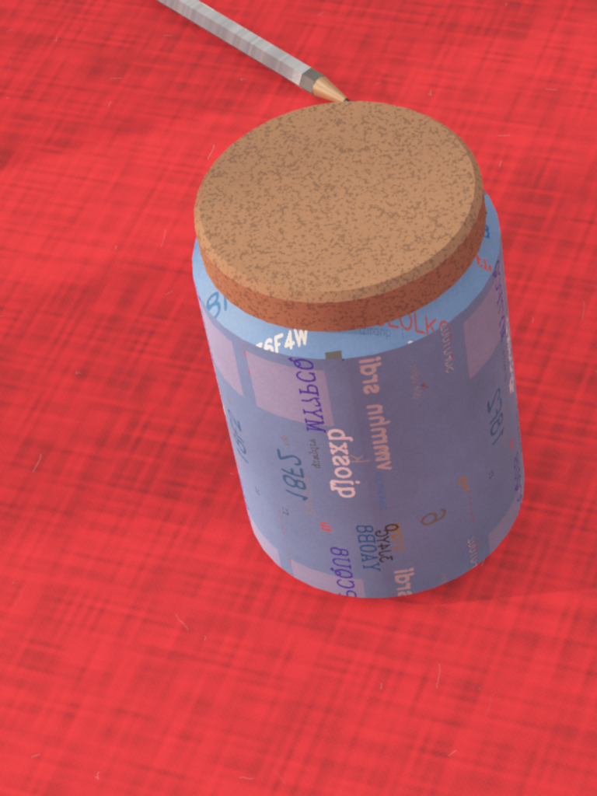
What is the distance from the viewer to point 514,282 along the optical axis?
0.810 m

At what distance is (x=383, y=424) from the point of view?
2.179ft

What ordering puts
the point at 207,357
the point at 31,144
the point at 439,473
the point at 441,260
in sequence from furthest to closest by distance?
the point at 31,144 > the point at 207,357 > the point at 439,473 > the point at 441,260

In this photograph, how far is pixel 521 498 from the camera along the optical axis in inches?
29.07

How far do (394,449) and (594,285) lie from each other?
0.158m

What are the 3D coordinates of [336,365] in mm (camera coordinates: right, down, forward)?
(10, -9, 646)

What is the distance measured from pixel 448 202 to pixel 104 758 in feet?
0.629

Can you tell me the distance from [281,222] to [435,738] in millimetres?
156

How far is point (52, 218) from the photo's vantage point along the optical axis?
862mm

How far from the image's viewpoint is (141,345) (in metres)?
0.813

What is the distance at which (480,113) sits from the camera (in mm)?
869

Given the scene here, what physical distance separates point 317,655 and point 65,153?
25.2 centimetres

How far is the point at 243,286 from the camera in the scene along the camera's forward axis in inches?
25.27

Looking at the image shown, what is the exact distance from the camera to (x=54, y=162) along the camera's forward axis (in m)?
0.882

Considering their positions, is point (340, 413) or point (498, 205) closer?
point (340, 413)

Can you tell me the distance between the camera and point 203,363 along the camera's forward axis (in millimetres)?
804

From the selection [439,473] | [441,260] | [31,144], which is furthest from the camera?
[31,144]

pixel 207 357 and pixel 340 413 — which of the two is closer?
pixel 340 413

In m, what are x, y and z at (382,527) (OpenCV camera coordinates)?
(0.024, 0.037, 0.697)

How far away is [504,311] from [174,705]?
152 millimetres

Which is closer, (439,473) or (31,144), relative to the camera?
(439,473)

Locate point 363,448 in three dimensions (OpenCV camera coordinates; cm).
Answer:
(1.8, 1.4, 67.1)

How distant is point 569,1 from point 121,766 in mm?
361
